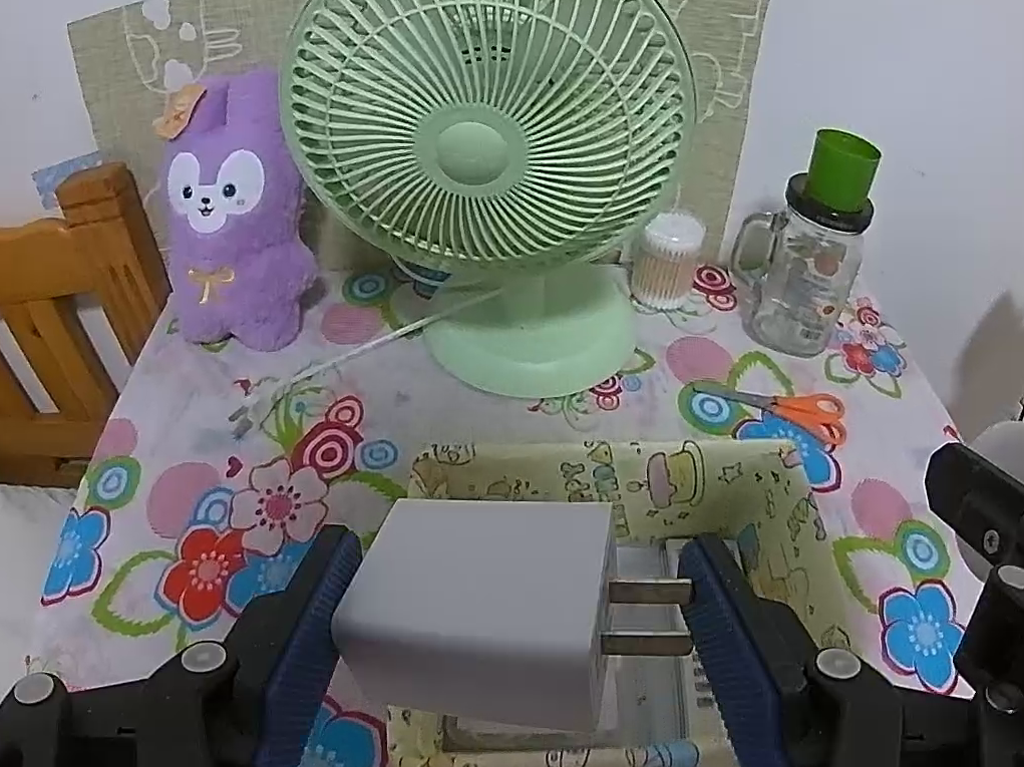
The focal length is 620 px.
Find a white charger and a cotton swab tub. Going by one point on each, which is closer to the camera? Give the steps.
White charger: at (479, 598), depth ~ 9.6 cm
Cotton swab tub: at (668, 262), depth ~ 49.3 cm
Compare the depths: 9.6 < 49.3
Closer to the camera: white charger
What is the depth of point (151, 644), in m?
0.301
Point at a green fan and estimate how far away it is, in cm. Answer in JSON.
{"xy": [492, 117], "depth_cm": 26.1}
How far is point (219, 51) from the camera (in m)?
0.408
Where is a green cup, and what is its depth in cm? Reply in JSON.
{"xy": [845, 167], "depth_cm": 37.3}
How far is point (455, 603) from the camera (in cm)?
9.6
